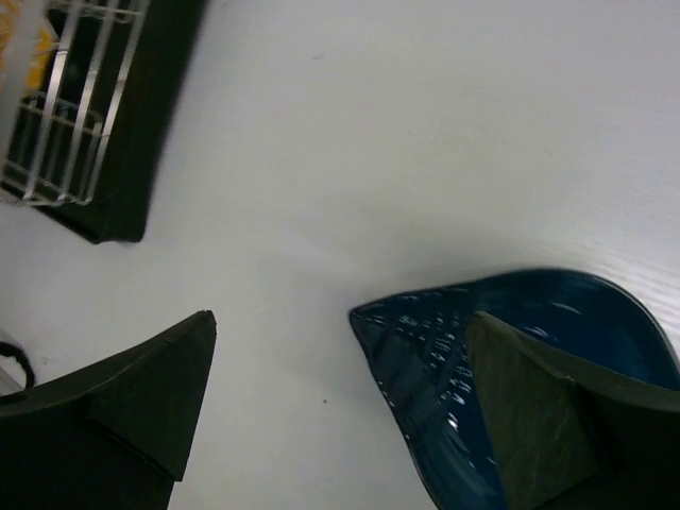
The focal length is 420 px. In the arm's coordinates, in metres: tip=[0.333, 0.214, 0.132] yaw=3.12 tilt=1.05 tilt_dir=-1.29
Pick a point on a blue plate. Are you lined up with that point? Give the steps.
Blue plate: pixel (409, 334)
Spot straight below the gripper: (430, 315)
Gap right in the image: about -0.014 m
Gap up in the image: about -0.011 m
Image right, in the arm's axes = (cos(yaw), sin(yaw)) = (cos(3.12), sin(3.12)) = (-1.000, 0.022)
Image up, in the arm's axes = (-sin(yaw), cos(yaw)) = (-0.022, -1.000)
Move = gap right * image right + gap up * image up = -0.014 * (-1.000, 0.022) + (-0.011) * (-0.022, -1.000) = (0.014, 0.011) m
New position = tip + move = (0.333, 0.214) + (0.014, 0.011) = (0.347, 0.225) m
Length of the move = sqrt(0.014^2 + 0.011^2) = 0.018 m
Lined up (within 0.02 m)? 0.018 < 0.02, so yes
